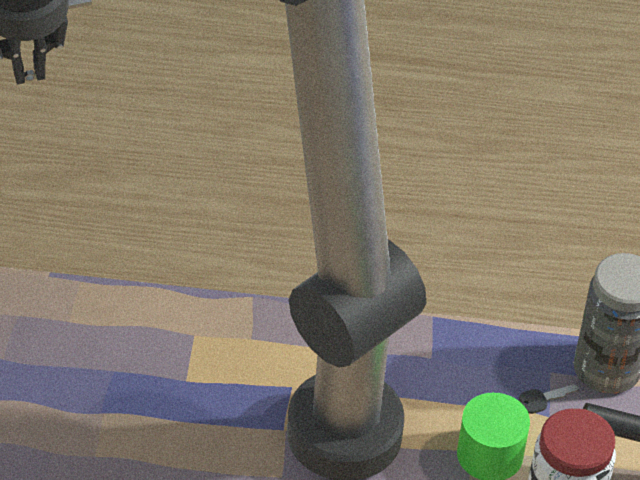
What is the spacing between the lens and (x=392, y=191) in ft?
10.43

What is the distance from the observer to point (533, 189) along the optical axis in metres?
3.19

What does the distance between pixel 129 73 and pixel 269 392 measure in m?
1.18

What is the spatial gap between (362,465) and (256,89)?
1.25 m

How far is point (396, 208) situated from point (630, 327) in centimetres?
105.9

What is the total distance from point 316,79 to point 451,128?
1430 millimetres

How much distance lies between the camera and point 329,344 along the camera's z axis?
1999mm

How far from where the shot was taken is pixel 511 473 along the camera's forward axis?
212.9 centimetres

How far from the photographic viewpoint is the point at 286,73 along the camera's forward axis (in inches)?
130.15

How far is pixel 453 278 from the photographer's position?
3090 millimetres

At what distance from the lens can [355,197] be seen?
1.91m

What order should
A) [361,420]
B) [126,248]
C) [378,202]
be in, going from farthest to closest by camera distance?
[126,248]
[361,420]
[378,202]

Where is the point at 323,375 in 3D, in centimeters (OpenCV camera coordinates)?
(0.3, 11.1, 206.1)

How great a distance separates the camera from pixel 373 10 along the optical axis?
133.55 inches

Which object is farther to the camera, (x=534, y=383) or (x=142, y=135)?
(x=142, y=135)

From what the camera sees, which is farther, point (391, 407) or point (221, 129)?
point (221, 129)

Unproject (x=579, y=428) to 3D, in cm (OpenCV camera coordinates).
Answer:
(20.8, 15.1, 201.4)
